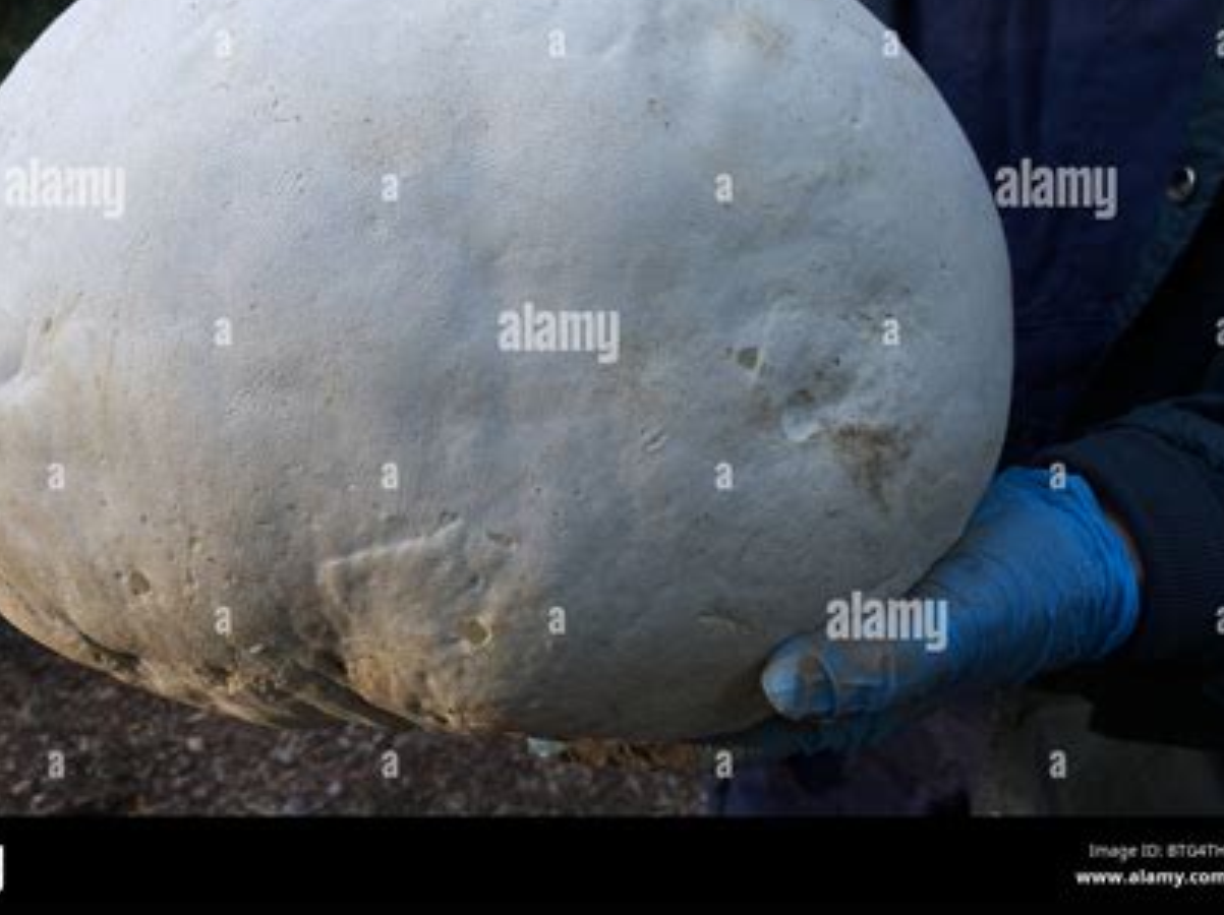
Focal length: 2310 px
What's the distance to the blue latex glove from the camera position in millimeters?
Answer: 884 millimeters
